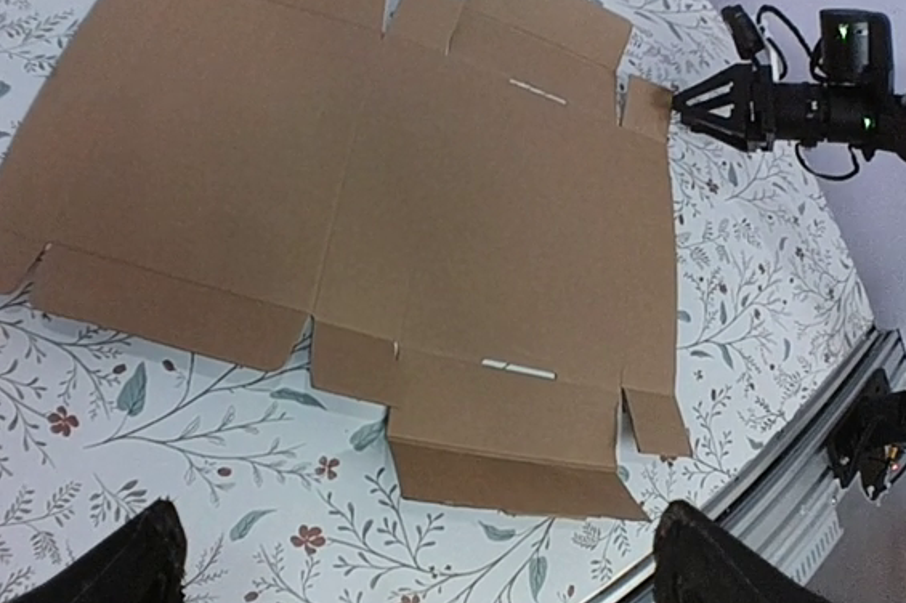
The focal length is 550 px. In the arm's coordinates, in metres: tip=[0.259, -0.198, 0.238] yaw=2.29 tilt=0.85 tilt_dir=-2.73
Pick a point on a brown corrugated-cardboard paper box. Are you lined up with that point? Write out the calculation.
Brown corrugated-cardboard paper box: at (236, 164)
Going straight down, the gripper lands at: (286, 482)
Offset right in the picture ≈ -0.051 m
Offset up in the picture ≈ 0.206 m
Picture right, in the arm's axes = (cos(yaw), sin(yaw)) = (cos(2.29), sin(2.29)) = (-0.659, 0.752)
Picture up, in the arm's axes = (-sin(yaw), cos(yaw)) = (-0.752, -0.659)
Move = offset right * picture right + offset up * picture up = -0.051 * (-0.659, 0.752) + 0.206 * (-0.752, -0.659) = (-0.121, -0.174) m
Target = tip + move = (0.259, -0.198) + (-0.121, -0.174) = (0.138, -0.372) m
Distance to move = sqrt((-0.121)^2 + (-0.174)^2) = 0.212 m
Lined up (within 0.02 m)? 0.212 >= 0.02, so no
